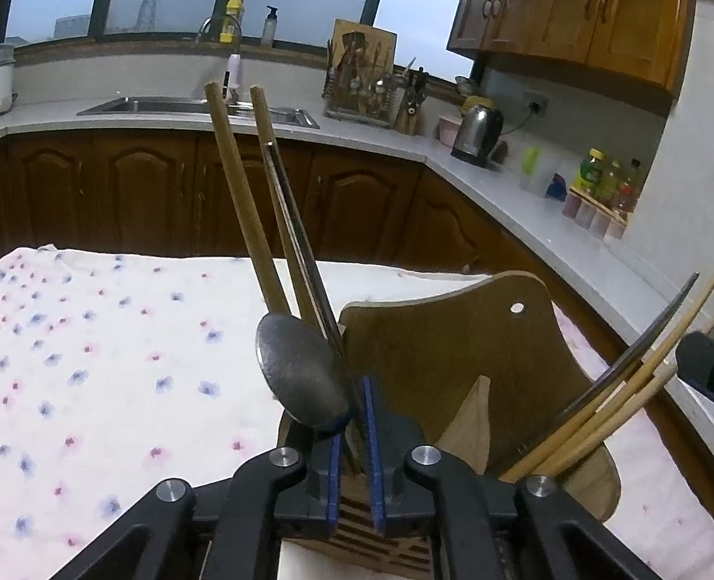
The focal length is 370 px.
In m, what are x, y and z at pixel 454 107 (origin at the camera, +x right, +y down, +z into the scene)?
(0.479, -0.892, 1.607)

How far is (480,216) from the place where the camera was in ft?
2.842

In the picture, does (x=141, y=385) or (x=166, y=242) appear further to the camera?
(x=166, y=242)

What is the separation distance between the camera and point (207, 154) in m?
0.968

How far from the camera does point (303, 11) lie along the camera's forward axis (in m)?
1.320

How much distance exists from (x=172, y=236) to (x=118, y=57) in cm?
92.1

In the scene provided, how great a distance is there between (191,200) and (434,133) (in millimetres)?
1171

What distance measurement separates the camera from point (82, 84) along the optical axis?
3.559ft

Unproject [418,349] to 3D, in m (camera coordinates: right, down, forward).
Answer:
(0.028, 0.027, 0.165)

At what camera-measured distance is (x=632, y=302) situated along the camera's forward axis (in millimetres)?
541

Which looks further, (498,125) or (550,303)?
(498,125)

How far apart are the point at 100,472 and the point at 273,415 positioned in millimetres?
140

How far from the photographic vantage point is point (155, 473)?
7.79 inches

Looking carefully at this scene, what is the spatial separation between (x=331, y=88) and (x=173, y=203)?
733 mm

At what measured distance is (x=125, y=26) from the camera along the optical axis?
43.51 inches

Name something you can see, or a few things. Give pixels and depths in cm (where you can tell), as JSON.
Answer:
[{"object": "kettle", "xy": [478, 136], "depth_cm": 117.5}, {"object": "sink", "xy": [203, 106]}, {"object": "utensil rack", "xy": [361, 85], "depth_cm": 129.5}, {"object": "metal spoon", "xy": [301, 378], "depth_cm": 8.7}, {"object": "floral tablecloth", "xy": [77, 390], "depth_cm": 22.3}, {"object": "wooden utensil holder", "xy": [466, 360], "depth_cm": 16.2}]

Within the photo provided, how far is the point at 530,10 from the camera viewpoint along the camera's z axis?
93.3 centimetres

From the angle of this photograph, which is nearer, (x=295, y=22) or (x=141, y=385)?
(x=141, y=385)
